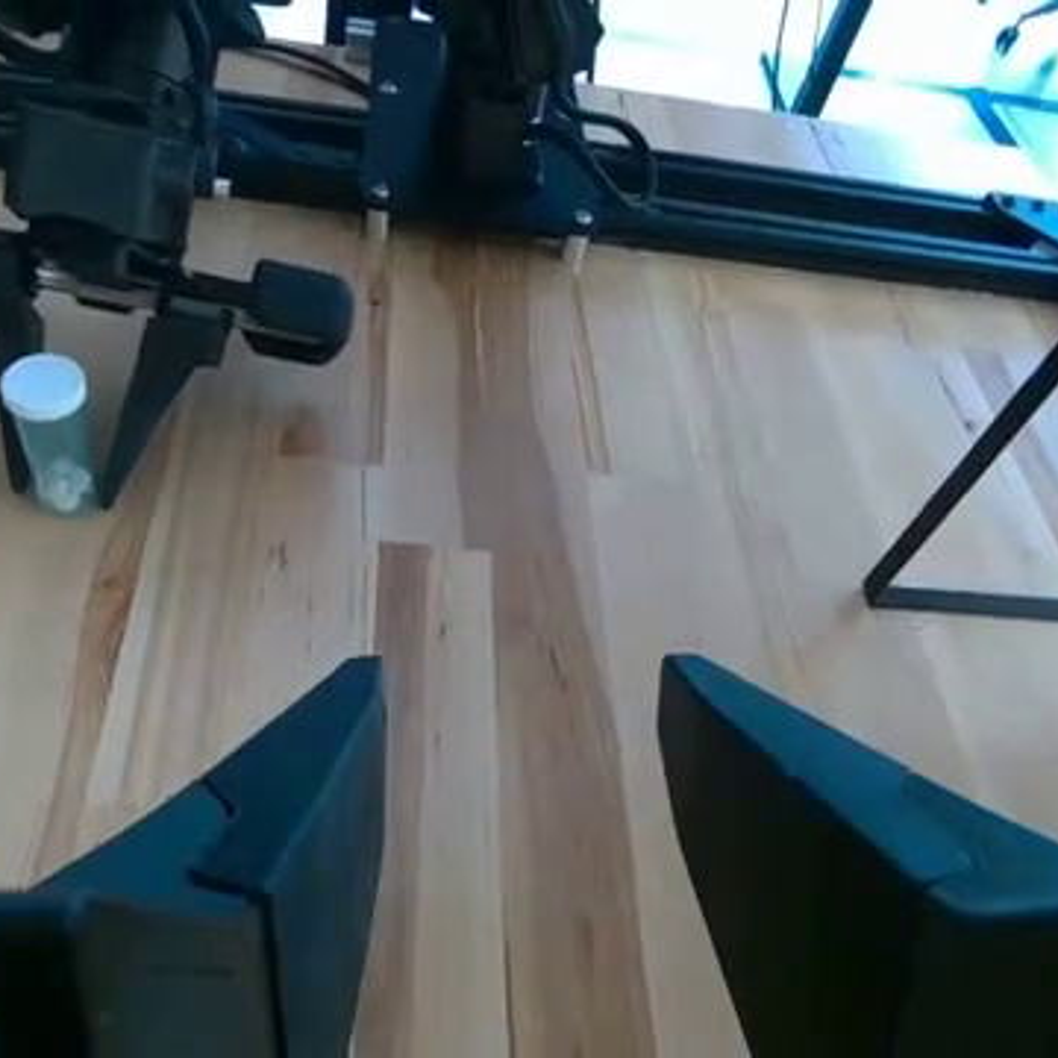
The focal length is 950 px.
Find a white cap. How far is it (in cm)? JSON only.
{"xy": [39, 383], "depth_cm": 32.2}
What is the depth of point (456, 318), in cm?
46.5
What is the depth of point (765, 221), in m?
0.536
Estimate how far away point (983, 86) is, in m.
2.754
